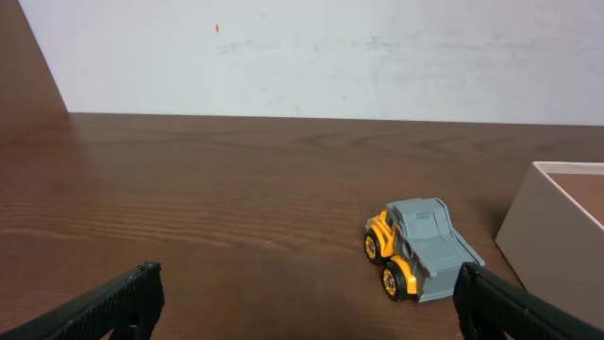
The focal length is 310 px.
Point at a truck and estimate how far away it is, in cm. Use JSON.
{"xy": [420, 250], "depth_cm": 24.2}
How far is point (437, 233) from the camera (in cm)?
25.3
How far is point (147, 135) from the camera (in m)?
0.567
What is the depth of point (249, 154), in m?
0.501
